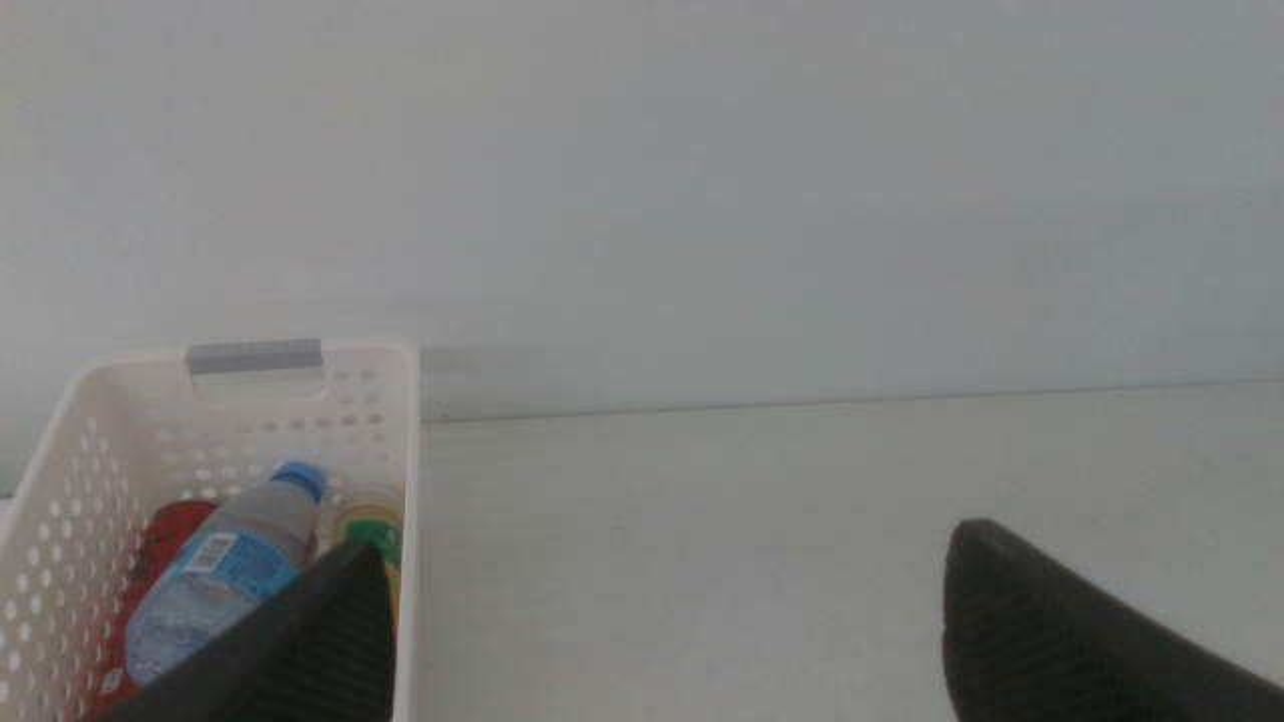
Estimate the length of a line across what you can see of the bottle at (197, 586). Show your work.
True size: about 13.5 cm
Edges: (126, 639), (322, 495)
Size in the image = sqrt((322 - 126)^2 + (639 - 495)^2) = 243 px
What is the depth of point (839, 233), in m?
0.63
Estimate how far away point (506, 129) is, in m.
0.55
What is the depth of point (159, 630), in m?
0.42
